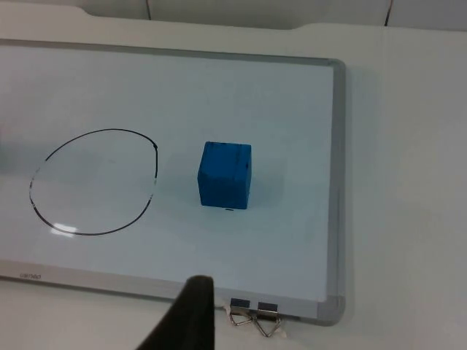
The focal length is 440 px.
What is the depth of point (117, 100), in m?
0.598
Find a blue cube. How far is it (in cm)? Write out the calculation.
Position in the image: (224, 173)
Edges: (222, 207), (226, 143)
Span in pixels = sqrt((226 - 222)**2 + (207 - 143)**2) = 64 px
True span ~ 6.7 cm
Distance from the camera = focal length * true span / span in pixels = 440 * 6.7 / 64 = 46.1 cm
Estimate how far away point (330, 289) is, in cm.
40.8
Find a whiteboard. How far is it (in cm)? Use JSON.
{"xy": [184, 100], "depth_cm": 59.3}
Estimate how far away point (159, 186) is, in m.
0.496
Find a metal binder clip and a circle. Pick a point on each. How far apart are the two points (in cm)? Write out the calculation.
Metal binder clip: at (238, 305), depth ~ 39.6 cm
Circle: at (91, 189), depth ~ 49.8 cm
Difference across the image ~ 19.3 cm
Depth difference = 49.8 - 39.6 = 10.2 cm
Total distance = sqrt(difference across the image**2 + depth difference**2) = sqrt(19.3**2 + 10.2**2) = 21.8 cm
